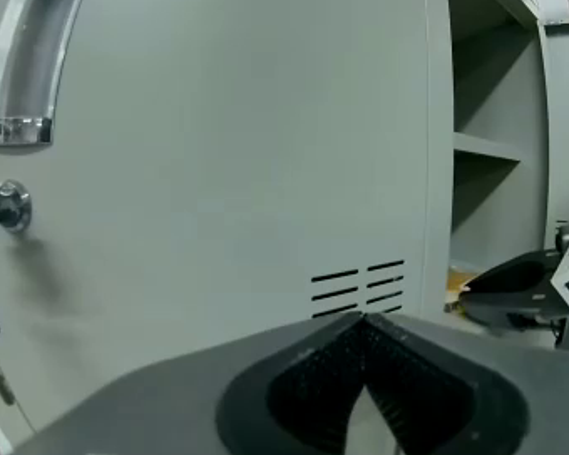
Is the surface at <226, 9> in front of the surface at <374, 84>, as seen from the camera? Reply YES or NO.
YES
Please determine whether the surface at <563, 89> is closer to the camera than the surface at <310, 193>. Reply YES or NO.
NO
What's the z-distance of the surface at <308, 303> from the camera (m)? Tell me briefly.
About 0.136 metres from the camera.
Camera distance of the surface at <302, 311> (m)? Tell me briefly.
0.136 metres or so.
